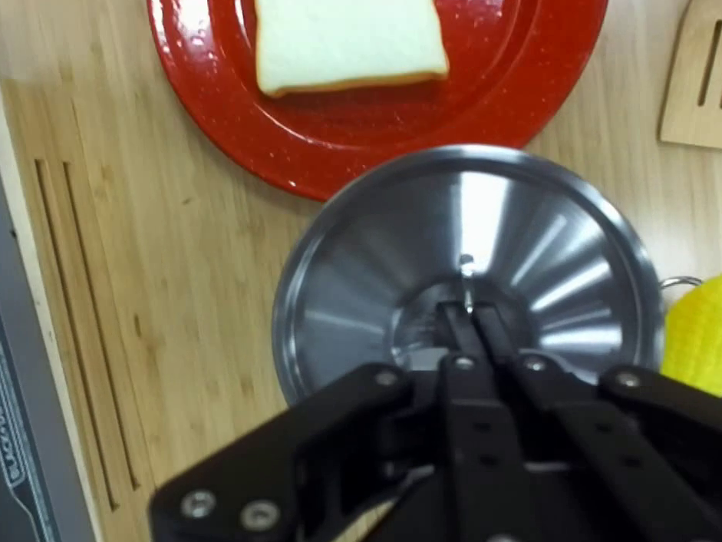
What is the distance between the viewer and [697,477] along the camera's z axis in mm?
106

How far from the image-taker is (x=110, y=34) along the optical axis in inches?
14.15

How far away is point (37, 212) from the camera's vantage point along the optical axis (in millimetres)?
324

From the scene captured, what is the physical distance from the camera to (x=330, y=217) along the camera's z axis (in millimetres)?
172

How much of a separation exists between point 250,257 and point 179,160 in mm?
77

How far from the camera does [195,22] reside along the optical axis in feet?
1.102

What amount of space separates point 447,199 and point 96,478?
29.1 cm

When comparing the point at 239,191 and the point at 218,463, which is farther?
the point at 239,191

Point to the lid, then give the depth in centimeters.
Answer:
(361, 269), 17.5 centimeters

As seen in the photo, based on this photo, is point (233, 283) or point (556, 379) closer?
point (556, 379)

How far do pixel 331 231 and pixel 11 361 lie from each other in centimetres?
22.5

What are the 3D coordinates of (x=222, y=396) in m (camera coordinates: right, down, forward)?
(-0.093, 0.085, 0.381)

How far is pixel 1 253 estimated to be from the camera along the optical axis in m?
0.306

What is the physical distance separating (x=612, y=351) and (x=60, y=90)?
36.4cm

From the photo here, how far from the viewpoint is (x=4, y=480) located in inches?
12.04

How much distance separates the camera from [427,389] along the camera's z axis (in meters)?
0.126

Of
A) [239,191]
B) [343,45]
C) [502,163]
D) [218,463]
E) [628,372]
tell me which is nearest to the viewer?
[218,463]

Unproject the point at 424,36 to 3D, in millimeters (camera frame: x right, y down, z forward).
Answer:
(35, -129, 310)
